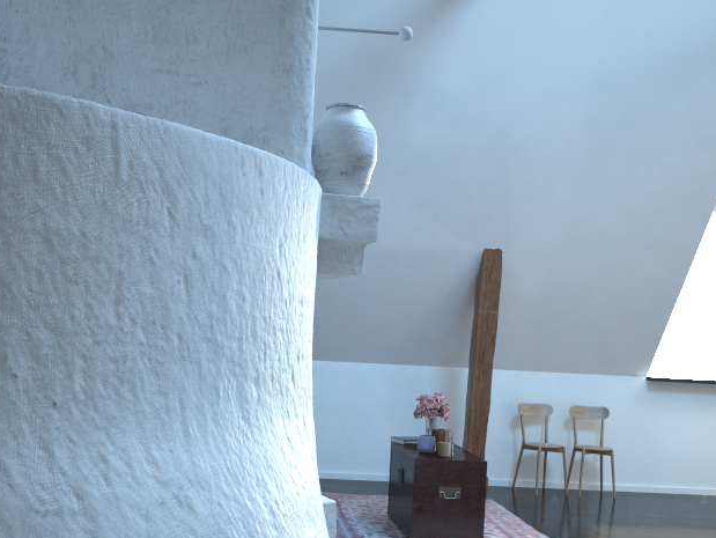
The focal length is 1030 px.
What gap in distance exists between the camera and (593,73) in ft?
22.5

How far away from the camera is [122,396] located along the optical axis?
1.89m

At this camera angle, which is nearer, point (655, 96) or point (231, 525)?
point (231, 525)

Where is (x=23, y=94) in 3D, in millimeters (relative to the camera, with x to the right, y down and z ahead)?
(-579, -302, 1762)

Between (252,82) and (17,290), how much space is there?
4.43 ft

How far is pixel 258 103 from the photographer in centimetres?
294

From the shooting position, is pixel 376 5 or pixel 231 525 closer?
pixel 231 525

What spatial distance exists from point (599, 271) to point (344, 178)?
5180 mm

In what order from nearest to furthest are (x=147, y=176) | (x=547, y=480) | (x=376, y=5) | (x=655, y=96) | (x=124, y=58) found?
(x=147, y=176), (x=124, y=58), (x=376, y=5), (x=655, y=96), (x=547, y=480)

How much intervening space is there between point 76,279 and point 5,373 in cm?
21

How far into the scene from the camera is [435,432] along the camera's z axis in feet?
20.6

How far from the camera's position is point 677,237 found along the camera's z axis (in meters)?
7.73

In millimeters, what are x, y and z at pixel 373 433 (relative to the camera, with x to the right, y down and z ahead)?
(121, 1335, 8298)

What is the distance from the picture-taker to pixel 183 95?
2.91 m

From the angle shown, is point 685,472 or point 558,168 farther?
point 685,472

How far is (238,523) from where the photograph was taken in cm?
200

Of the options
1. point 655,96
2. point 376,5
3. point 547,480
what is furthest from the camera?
point 547,480

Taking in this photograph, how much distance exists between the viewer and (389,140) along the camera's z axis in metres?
7.08

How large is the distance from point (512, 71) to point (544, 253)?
5.07 ft

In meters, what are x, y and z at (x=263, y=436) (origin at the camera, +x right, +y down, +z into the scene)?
(-0.21, 0.37, 2.24)

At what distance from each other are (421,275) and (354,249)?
15.4ft

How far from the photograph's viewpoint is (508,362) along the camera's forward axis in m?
8.41

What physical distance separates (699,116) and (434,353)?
268 centimetres
